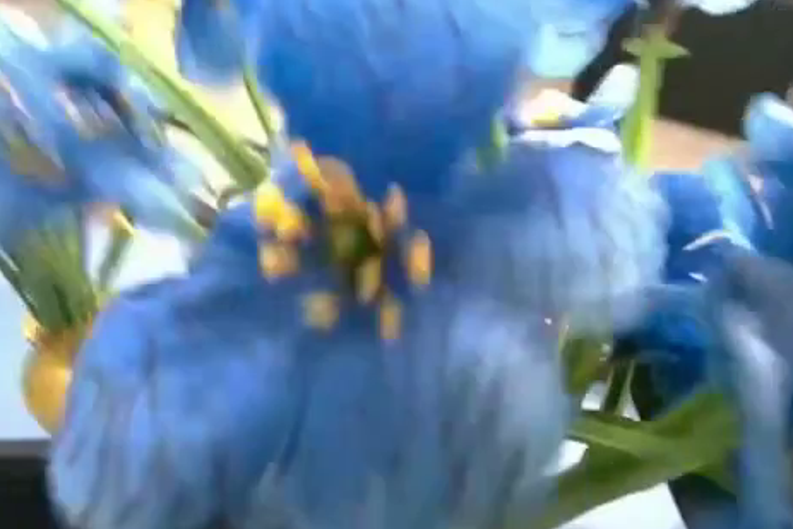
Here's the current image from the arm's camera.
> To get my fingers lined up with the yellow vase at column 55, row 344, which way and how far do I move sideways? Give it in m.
0.19m left
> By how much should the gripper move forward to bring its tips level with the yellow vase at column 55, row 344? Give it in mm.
approx. 121mm
